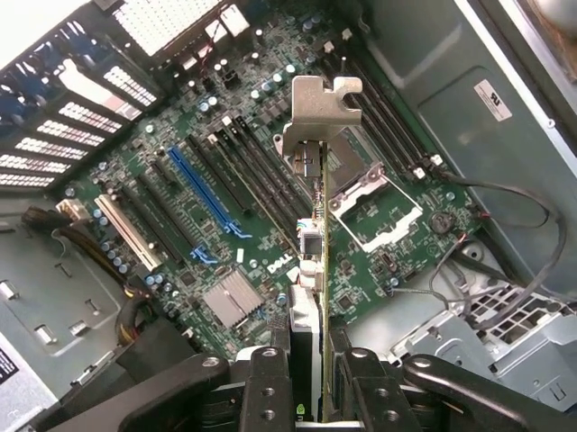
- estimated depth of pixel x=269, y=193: 13 in
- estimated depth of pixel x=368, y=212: 14 in
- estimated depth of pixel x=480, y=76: 9 in
